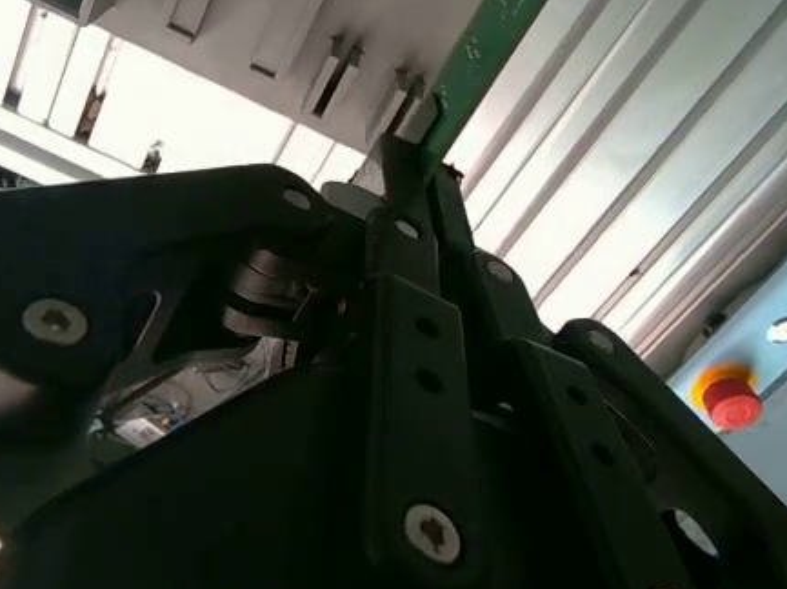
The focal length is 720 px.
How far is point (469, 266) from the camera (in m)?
0.13
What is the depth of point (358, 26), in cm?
34.5
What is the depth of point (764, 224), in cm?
40.3
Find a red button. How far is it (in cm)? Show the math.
Location: (731, 399)
Edges: (718, 381), (746, 427)
Span in pixels = sqrt((746 - 718)**2 + (427 - 381)**2) = 54 px
True span ~ 3.1 cm
Distance from the camera = focal length * true span / span in pixels = 720 * 3.1 / 54 = 41.3 cm
